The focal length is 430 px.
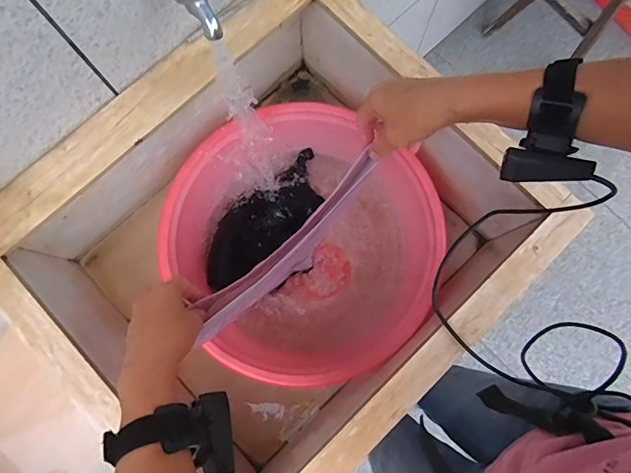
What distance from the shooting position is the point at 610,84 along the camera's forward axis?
32.3 centimetres

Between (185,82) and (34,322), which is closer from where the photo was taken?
(34,322)

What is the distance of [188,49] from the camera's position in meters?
0.566

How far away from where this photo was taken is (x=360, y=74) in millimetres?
649

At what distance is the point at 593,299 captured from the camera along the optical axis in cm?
129.1

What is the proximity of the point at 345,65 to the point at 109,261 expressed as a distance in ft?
1.641

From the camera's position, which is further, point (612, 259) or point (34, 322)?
point (612, 259)

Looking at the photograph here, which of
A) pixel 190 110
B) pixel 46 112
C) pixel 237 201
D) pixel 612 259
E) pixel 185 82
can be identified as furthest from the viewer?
pixel 612 259

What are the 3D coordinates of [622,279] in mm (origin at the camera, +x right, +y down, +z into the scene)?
(936, 130, 1322)

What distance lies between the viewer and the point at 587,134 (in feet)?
1.162

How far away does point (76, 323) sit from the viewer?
1.779 ft

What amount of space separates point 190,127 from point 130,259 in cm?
26.0

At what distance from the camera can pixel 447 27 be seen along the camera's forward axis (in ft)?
5.218

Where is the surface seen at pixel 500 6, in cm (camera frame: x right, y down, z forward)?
(69.0, -85.9, 161.8)

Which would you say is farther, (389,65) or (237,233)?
(237,233)

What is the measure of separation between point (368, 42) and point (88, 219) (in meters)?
0.477

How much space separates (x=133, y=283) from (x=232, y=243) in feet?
0.677

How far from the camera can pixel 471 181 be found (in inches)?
24.96

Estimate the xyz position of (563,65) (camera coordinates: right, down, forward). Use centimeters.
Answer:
(20.2, -13.9, 35.3)

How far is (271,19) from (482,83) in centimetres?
33.5

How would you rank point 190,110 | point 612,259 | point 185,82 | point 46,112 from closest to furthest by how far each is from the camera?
point 46,112 → point 185,82 → point 190,110 → point 612,259

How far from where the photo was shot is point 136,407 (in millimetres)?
340

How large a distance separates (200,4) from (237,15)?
0.445 ft
